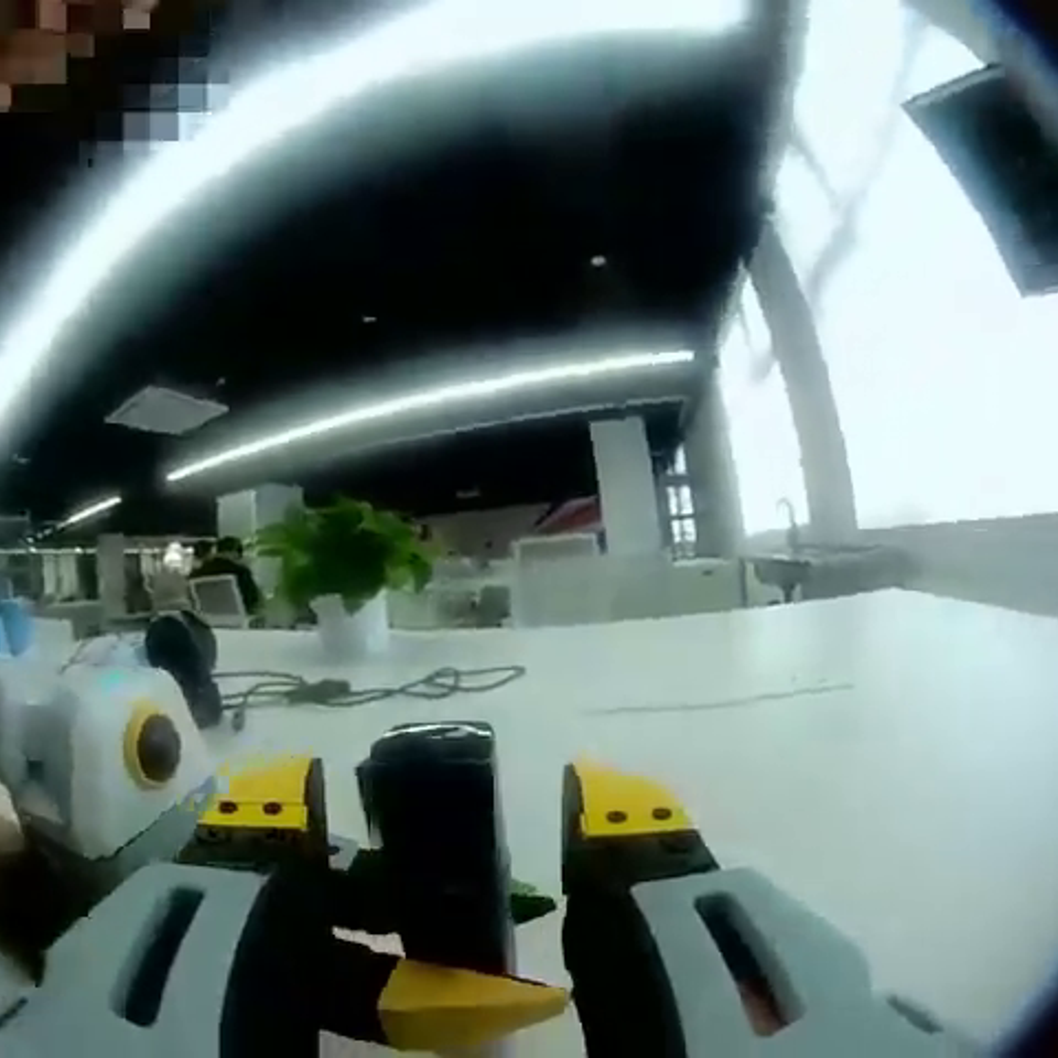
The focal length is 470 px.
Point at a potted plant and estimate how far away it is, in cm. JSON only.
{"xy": [344, 552], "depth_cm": 82.9}
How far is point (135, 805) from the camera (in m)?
0.104
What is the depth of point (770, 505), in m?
2.774
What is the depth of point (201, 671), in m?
0.479
